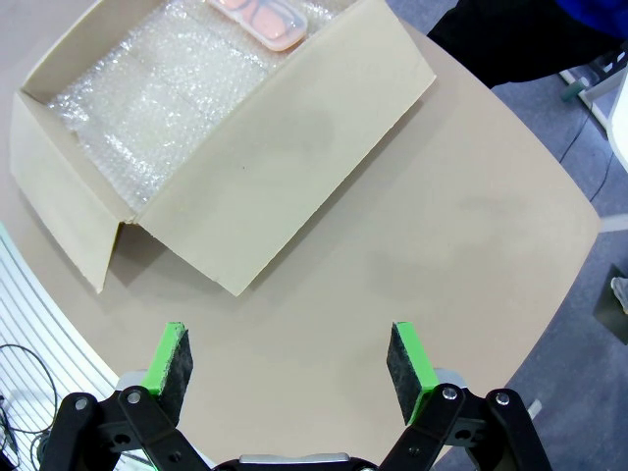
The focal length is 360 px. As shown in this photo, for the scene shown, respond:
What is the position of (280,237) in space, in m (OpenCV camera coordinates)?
(-0.034, -0.005, 0.355)

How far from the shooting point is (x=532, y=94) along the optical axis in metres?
1.34

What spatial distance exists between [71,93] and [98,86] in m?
0.04

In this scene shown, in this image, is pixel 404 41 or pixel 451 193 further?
pixel 451 193

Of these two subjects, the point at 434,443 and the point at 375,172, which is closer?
the point at 434,443

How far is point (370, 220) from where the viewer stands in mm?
395

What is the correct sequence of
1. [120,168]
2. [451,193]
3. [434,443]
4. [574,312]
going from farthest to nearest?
[574,312] → [451,193] → [120,168] → [434,443]

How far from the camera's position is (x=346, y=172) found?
0.36 meters

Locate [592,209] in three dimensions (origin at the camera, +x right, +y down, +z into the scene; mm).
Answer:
(412, -49, 409)

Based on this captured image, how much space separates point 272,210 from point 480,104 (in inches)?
12.17

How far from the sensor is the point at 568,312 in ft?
4.25

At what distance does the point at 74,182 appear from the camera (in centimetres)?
28.5

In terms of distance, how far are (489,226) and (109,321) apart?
1.579 feet

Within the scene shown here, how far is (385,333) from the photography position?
38.8 centimetres

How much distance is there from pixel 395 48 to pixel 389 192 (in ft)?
0.54

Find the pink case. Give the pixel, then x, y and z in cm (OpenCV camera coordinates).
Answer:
(263, 17), at (-6.3, -28.0, 37.6)

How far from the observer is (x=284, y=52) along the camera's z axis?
1.266 ft

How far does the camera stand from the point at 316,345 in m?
0.39
